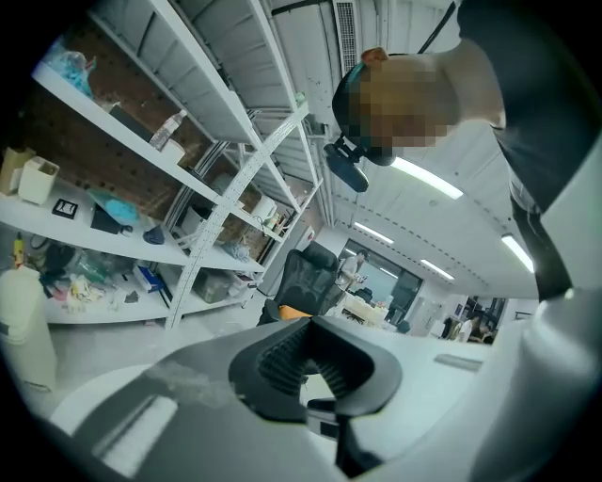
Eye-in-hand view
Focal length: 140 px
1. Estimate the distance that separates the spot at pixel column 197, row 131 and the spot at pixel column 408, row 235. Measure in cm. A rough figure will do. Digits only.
424
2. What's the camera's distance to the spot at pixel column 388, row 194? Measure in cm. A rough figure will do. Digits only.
245
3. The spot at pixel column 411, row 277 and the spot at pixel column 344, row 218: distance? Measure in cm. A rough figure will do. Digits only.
332
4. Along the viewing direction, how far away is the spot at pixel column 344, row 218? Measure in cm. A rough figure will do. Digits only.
457
